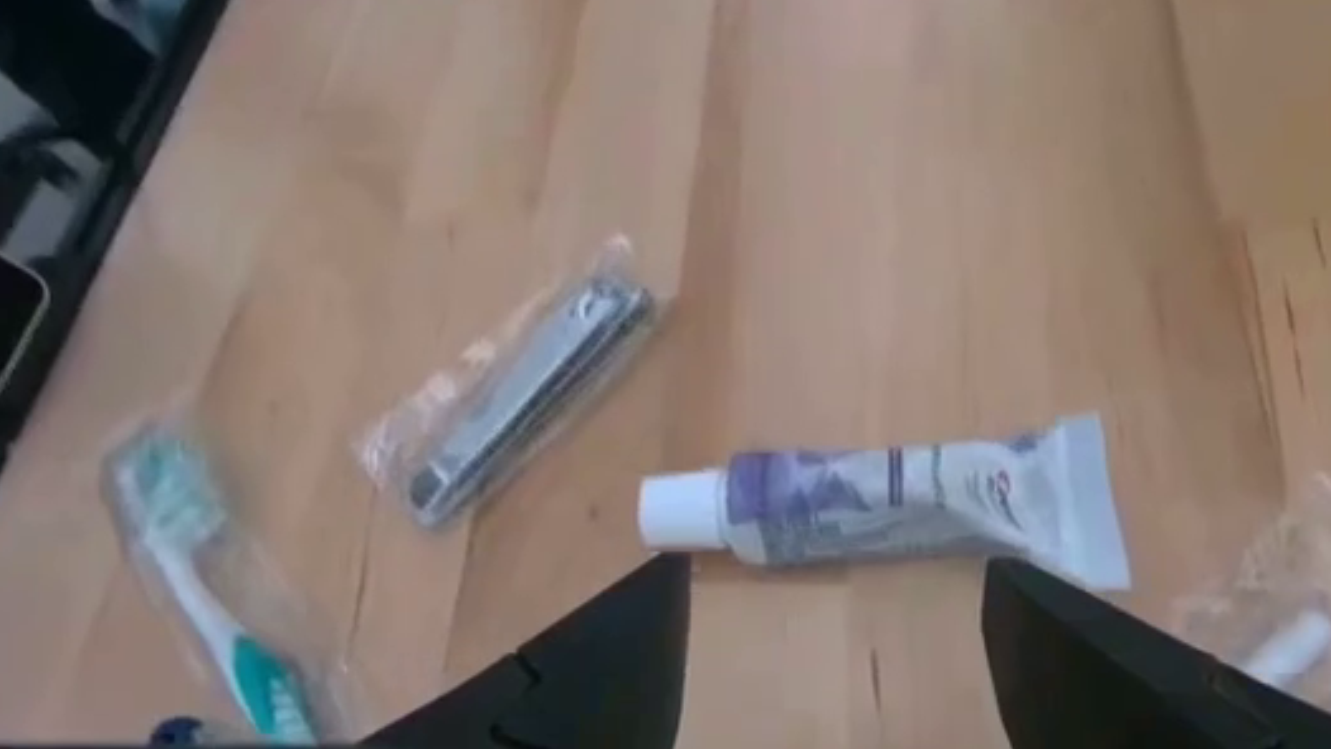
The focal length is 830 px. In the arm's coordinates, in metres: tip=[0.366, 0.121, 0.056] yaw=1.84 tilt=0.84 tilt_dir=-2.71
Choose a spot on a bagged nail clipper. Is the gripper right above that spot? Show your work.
Bagged nail clipper: at (454, 441)
Going straight down, the gripper lands at: (882, 683)
Error right in the picture ≈ -0.102 m
Error up in the picture ≈ 0.059 m
Picture right, in the arm's axes = (cos(yaw), sin(yaw)) = (cos(1.84), sin(1.84)) = (-0.266, 0.964)
Picture up, in the arm's axes = (-sin(yaw), cos(yaw)) = (-0.964, -0.266)
Move = error right × picture right + error up × picture up = -0.102 × (-0.266, 0.964) + 0.059 × (-0.964, -0.266) = (-0.030, -0.114) m
Goal = tip + move = (0.366, 0.121) + (-0.030, -0.114) = (0.336, 0.007) m
Length of the move = √((-0.030)² + (-0.114)²) = 0.118 m
Lined up (within 0.02 m)? 0.118 ≥ 0.02, so no
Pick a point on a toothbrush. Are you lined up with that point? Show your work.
Toothbrush: at (170, 507)
Going straight down, the gripper lands at: (882, 683)
Error right in the picture ≈ -0.174 m
Error up in the picture ≈ 0.044 m
Picture right, in the arm's axes = (cos(yaw), sin(yaw)) = (cos(1.84), sin(1.84)) = (-0.266, 0.964)
Picture up, in the arm's axes = (-sin(yaw), cos(yaw)) = (-0.964, -0.266)
Move = error right × picture right + error up × picture up = -0.174 × (-0.266, 0.964) + 0.044 × (-0.964, -0.266) = (0.004, -0.179) m
Goal = tip + move = (0.366, 0.121) + (0.004, -0.179) = (0.370, -0.058) m
Length of the move = √(0.004² + (-0.179)²) = 0.179 m
Lined up (within 0.02 m)? 0.179 ≥ 0.02, so no
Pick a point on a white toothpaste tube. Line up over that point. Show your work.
White toothpaste tube: at (795, 507)
Going straight down, the gripper lands at: (882, 683)
Error right in the picture ≈ -0.014 m
Error up in the picture ≈ 0.031 m
Picture right, in the arm's axes = (cos(yaw), sin(yaw)) = (cos(1.84), sin(1.84)) = (-0.266, 0.964)
Picture up, in the arm's axes = (-sin(yaw), cos(yaw)) = (-0.964, -0.266)
Move = error right × picture right + error up × picture up = -0.014 × (-0.266, 0.964) + 0.031 × (-0.964, -0.266) = (-0.026, -0.022) m
Goal = tip + move = (0.366, 0.121) + (-0.026, -0.022) = (0.340, 0.099) m
Length of the move = √((-0.026)² + (-0.022)²) = 0.034 m
Lined up already (within 0.02 m)? 0.034 ≥ 0.02, so no
